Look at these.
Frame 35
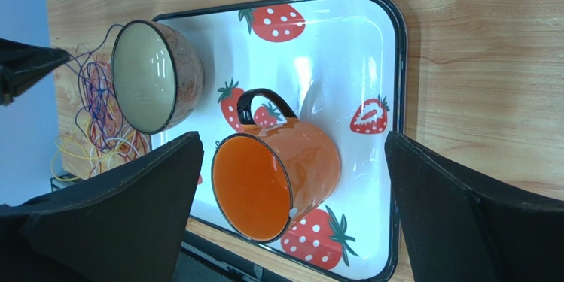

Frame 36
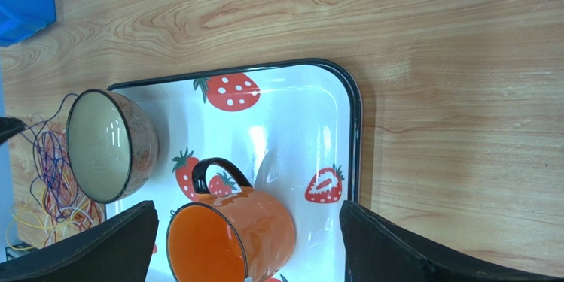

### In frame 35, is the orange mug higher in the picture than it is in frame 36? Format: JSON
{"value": "yes"}

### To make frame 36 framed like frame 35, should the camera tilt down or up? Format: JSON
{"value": "down"}

